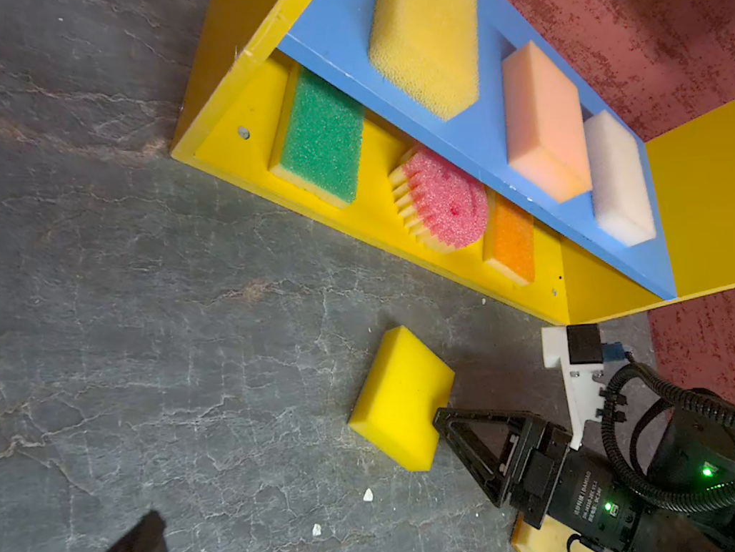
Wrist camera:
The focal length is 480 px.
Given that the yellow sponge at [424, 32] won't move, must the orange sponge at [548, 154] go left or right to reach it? Left
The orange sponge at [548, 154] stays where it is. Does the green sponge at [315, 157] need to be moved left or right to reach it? Right
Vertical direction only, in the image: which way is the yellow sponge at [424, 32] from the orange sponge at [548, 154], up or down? Up
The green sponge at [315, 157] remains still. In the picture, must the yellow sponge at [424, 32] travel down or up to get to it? Down
